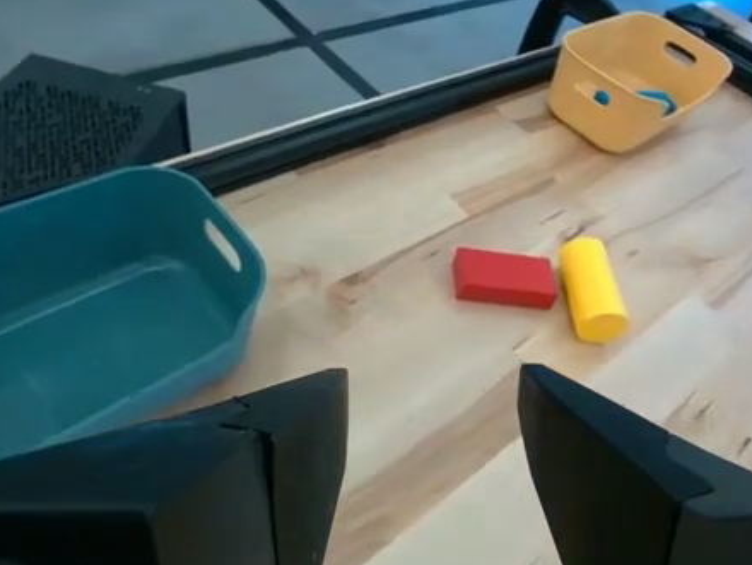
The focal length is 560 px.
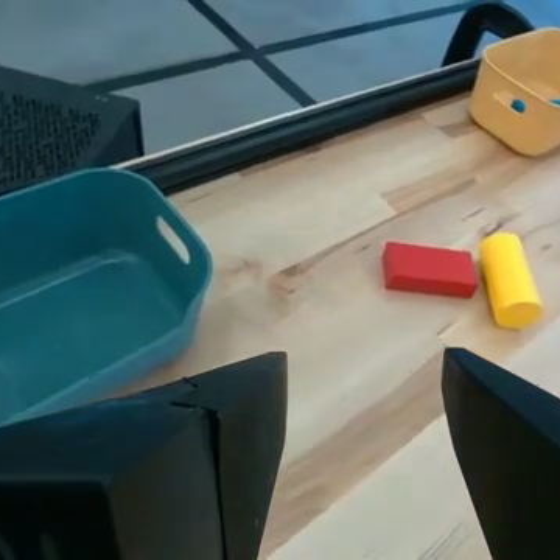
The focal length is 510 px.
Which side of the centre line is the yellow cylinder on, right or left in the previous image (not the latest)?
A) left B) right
B) right
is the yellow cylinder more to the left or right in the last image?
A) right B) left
A) right
